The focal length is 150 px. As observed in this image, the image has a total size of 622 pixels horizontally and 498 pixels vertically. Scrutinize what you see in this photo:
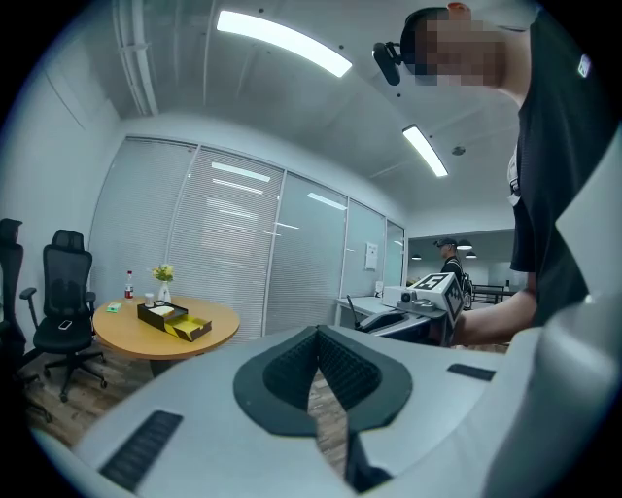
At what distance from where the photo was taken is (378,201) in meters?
2.714

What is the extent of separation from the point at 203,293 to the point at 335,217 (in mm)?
1937

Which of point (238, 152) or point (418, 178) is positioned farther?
point (418, 178)

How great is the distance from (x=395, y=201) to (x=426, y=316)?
3588 millimetres

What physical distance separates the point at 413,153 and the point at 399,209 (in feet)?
4.377

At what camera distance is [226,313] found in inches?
39.93

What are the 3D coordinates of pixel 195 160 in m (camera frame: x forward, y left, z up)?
(1.224, 1.298, 1.013)

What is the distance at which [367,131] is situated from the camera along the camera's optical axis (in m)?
2.007

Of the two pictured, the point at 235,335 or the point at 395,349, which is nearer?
the point at 395,349

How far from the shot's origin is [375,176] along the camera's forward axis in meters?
2.523

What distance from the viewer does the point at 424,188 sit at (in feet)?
10.038

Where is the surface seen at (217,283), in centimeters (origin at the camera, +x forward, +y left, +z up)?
(134.5, 98.3, -34.1)

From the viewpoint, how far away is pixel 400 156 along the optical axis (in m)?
2.326

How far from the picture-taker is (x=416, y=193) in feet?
11.341

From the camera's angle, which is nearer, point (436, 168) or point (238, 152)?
point (238, 152)

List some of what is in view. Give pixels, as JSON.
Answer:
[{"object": "black-and-yellow box", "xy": [175, 320]}, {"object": "round table", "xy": [127, 336]}, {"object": "office chair", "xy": [63, 293]}]

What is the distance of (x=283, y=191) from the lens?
1.741 meters

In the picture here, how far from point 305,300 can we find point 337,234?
103.4 centimetres
